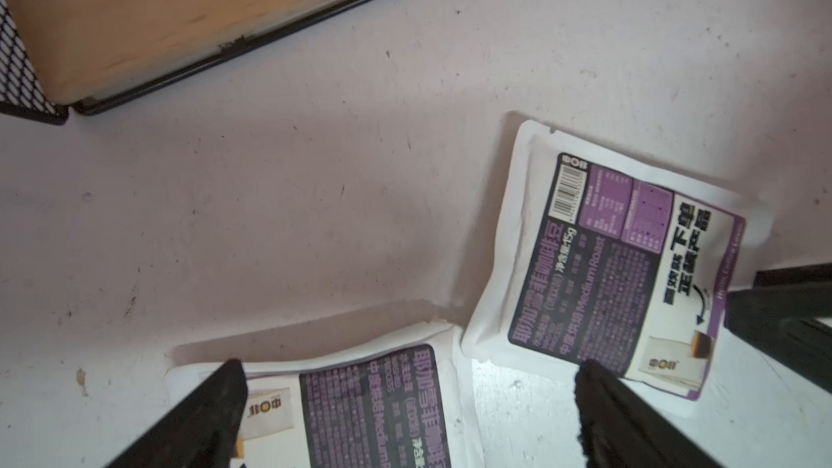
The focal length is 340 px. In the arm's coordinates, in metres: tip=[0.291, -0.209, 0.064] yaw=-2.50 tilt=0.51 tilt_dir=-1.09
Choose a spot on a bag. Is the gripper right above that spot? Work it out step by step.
Bag: pixel (361, 421)
Spot straight below the gripper: (397, 316)
Error right in the picture ~ -0.015 m
Error up in the picture ~ -0.035 m
Picture right, in the arm's axes = (cos(yaw), sin(yaw)) = (cos(-2.50), sin(-2.50)) = (-0.801, -0.598)
Picture up, in the arm's axes = (-sin(yaw), cos(yaw)) = (0.598, -0.801)
Move = error right * picture right + error up * picture up = -0.015 * (-0.801, -0.598) + (-0.035) * (0.598, -0.801) = (-0.009, 0.037) m
Goal = tip + move = (0.291, -0.209) + (-0.009, 0.037) = (0.282, -0.172) m
Distance to move = sqrt((-0.009)**2 + 0.037**2) = 0.038 m
Lined up (within 0.02 m)? 0.038 >= 0.02, so no
